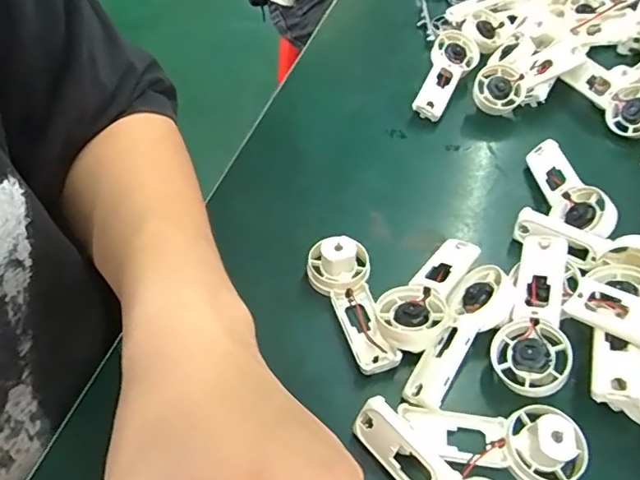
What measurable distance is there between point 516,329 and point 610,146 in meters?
0.206

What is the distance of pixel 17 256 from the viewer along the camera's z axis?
22.8 cm

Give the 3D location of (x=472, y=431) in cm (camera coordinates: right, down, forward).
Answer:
(8.0, 10.0, 27.7)

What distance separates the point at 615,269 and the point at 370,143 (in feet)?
0.656

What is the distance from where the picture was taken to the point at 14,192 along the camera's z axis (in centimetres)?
21.6

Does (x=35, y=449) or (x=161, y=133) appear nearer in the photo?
(x=35, y=449)

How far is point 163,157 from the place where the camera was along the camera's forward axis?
0.314 meters

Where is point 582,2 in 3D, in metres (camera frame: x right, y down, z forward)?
(0.250, -0.226, 0.504)

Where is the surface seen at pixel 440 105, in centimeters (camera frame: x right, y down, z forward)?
(9.9, -11.0, 43.2)

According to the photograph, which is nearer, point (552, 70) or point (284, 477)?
point (284, 477)

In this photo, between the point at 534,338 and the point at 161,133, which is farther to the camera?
the point at 161,133

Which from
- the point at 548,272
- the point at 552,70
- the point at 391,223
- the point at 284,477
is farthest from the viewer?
the point at 552,70

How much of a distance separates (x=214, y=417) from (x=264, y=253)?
217mm

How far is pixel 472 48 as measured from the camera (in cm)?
47.2

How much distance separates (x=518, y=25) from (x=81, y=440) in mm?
479

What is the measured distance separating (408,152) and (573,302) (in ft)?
0.588

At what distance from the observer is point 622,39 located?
488mm

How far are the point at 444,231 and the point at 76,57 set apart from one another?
0.820ft

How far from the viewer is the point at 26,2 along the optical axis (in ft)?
0.787

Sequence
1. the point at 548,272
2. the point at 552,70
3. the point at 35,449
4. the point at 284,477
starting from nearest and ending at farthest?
the point at 284,477 → the point at 35,449 → the point at 548,272 → the point at 552,70

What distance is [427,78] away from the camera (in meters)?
0.449

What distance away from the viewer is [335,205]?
386 millimetres

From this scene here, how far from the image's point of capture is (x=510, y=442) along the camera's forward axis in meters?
0.265
